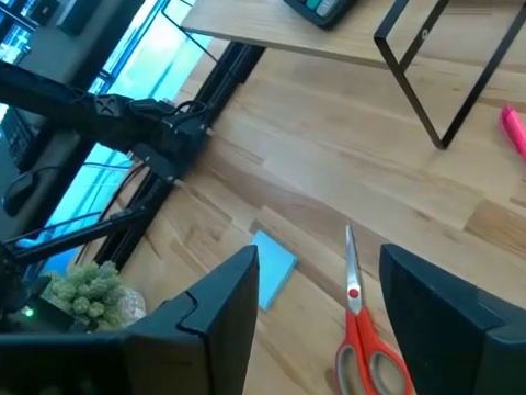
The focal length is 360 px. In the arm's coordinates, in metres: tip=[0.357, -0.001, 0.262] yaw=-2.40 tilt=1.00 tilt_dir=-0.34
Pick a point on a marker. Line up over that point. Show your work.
Marker: pixel (514, 127)
Spot straight below the gripper: (490, 340)
Error right in the image ~ 0.067 m
Error up in the image ~ 0.192 m
Image right, in the arm's axes = (cos(yaw), sin(yaw)) = (cos(-2.40), sin(-2.40)) = (-0.737, -0.675)
Image up, in the arm's axes = (-sin(yaw), cos(yaw)) = (0.675, -0.737)
Move = error right * image right + error up * image up = 0.067 * (-0.737, -0.675) + 0.192 * (0.675, -0.737) = (0.080, -0.187) m
New position = tip + move = (0.357, -0.001) + (0.080, -0.187) = (0.437, -0.188) m
Length of the move = sqrt(0.080**2 + (-0.187)**2) = 0.203 m
Already lined up (within 0.02 m)? 0.203 >= 0.02, so no
